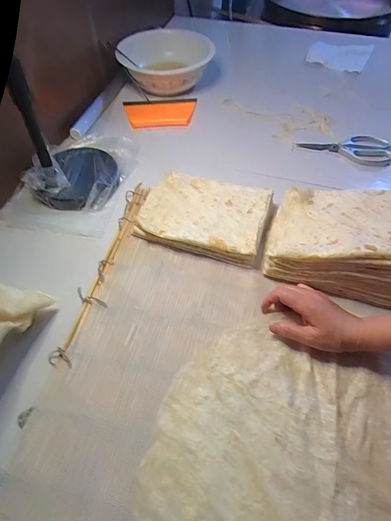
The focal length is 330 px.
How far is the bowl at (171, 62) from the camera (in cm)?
91.0
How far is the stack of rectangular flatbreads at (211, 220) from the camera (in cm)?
61.6
